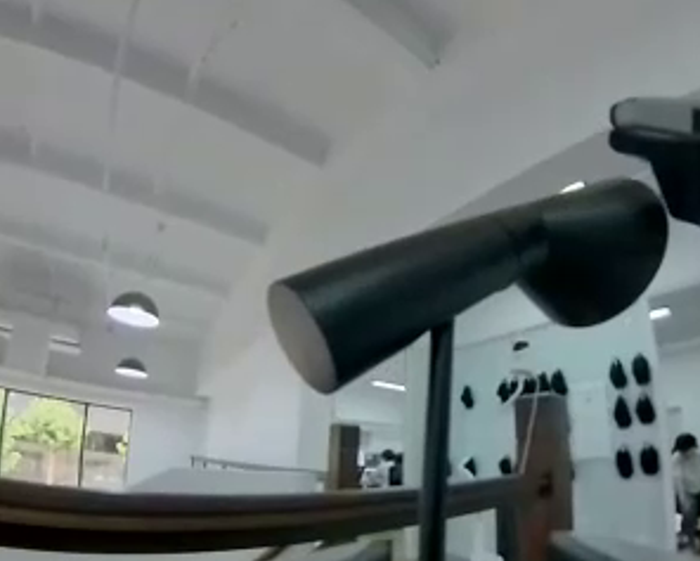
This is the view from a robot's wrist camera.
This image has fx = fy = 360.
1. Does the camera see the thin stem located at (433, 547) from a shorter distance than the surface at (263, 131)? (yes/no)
Yes.
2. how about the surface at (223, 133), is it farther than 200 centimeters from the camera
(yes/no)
Yes.
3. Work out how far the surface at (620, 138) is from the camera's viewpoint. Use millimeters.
214
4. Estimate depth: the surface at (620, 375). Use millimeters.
2308
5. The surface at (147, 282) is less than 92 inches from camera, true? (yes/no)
No.
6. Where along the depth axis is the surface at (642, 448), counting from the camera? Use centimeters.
194.0
